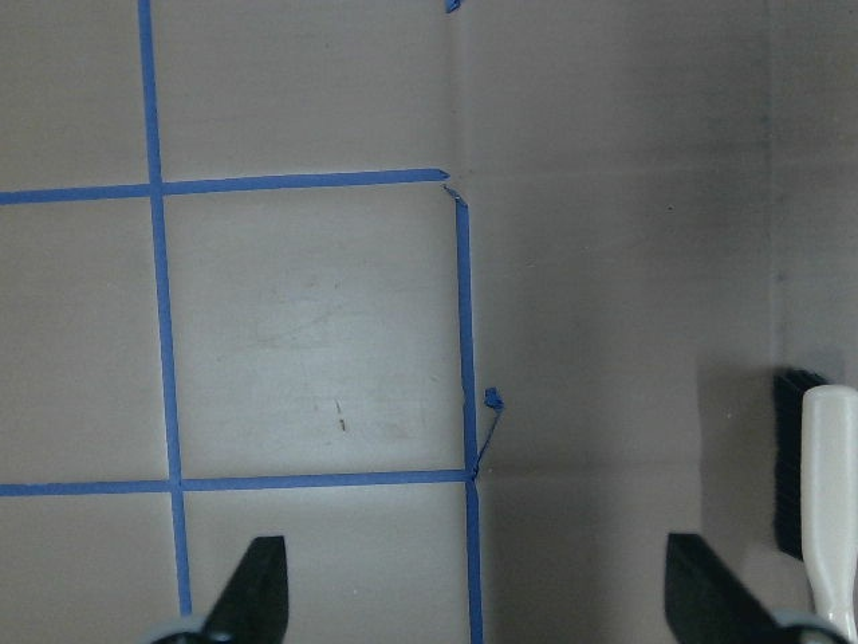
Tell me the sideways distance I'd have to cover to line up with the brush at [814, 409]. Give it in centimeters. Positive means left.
-25.0
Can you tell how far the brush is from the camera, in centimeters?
43.0
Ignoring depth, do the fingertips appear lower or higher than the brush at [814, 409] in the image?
lower
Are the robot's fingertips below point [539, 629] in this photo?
no
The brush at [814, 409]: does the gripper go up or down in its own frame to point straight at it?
down
